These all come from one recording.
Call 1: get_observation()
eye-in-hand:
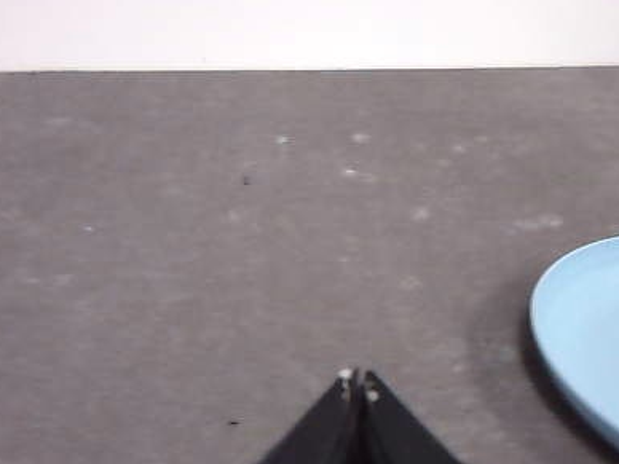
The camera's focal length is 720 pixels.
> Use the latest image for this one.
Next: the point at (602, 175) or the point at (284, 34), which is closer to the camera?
The point at (602, 175) sits closer.
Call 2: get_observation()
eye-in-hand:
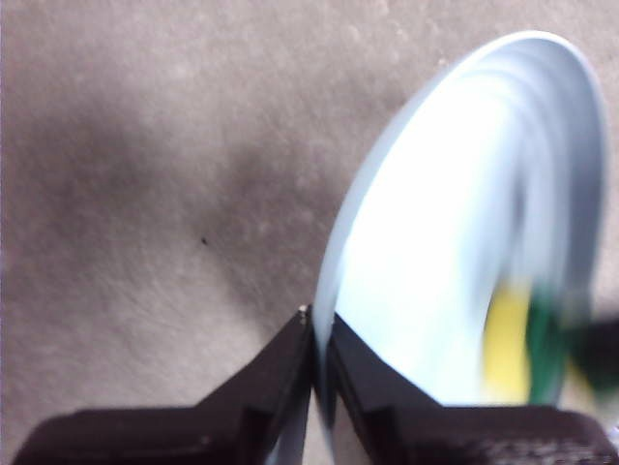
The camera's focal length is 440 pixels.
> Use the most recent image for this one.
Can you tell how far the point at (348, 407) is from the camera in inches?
Somewhere near 3.4in.
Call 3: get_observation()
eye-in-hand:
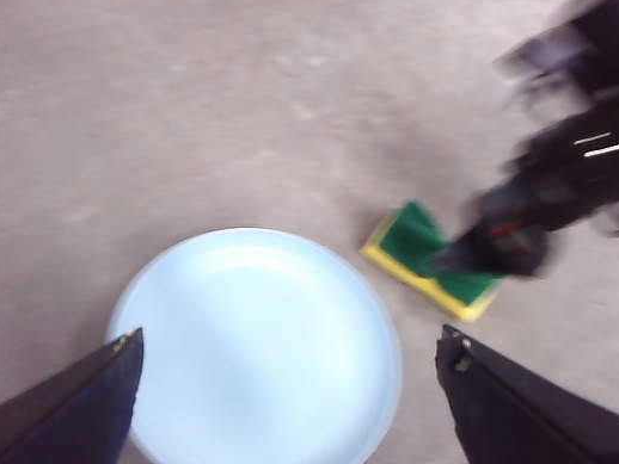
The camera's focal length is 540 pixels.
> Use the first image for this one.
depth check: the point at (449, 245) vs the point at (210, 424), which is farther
The point at (449, 245) is the more distant one.
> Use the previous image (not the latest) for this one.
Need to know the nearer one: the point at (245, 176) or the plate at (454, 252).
The plate at (454, 252) is closest.
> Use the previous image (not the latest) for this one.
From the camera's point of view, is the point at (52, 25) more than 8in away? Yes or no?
yes
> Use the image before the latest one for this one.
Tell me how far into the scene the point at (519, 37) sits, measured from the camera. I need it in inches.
6.2in, roughly.
